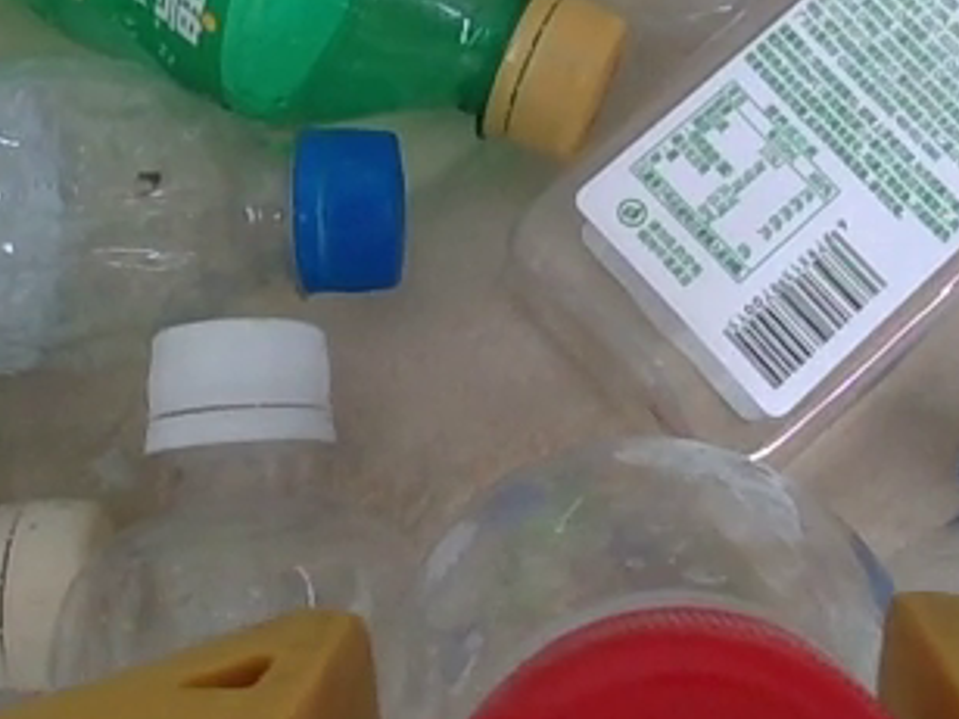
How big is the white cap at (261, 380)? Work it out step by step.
Real size ≈ 3.0 cm
Opposite edges: (149, 389), (330, 376)
Size in the image = √((330 − 149)² + (389 − 376)²) = 181 px
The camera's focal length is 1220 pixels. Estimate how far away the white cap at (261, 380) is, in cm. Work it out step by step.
Distance = focal length × real size ÷ size in the image = 1220 × 3.0 ÷ 181 = 20.2 cm
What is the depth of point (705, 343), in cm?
20.7
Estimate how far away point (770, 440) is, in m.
0.210
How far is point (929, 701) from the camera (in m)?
0.079
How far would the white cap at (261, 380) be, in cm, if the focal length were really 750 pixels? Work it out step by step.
Distance = focal length × real size ÷ size in the image = 750 × 3.0 ÷ 181 = 12.4 cm
